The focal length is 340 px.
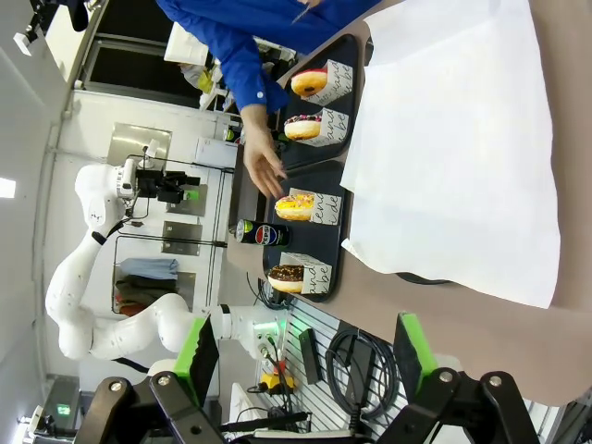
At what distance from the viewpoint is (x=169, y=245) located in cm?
406.1

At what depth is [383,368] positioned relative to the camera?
25.00 inches

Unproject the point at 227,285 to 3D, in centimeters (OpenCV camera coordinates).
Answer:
(-90.0, 73.3, 423.6)

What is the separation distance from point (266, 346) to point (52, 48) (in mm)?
4273

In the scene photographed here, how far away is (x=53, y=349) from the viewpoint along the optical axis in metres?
3.349

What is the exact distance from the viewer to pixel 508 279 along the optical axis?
26.9 centimetres

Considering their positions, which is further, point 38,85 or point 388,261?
point 38,85

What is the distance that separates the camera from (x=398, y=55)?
43.6cm

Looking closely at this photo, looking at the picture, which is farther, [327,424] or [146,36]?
[146,36]

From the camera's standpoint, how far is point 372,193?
460mm

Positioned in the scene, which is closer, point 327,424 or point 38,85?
point 327,424

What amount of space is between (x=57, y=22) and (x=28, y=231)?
260.7cm

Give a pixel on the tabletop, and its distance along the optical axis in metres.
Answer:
(517,343), 0.272 metres

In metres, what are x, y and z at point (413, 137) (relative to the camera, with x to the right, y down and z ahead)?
(0.148, -0.116, 0.400)

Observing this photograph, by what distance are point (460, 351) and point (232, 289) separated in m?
3.874

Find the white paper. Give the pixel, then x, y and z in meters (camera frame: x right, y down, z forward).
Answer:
(453,157), at (0.181, -0.082, 0.353)

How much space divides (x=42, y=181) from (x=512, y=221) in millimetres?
4300

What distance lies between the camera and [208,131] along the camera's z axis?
168.08 inches

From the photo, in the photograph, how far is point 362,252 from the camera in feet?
1.512
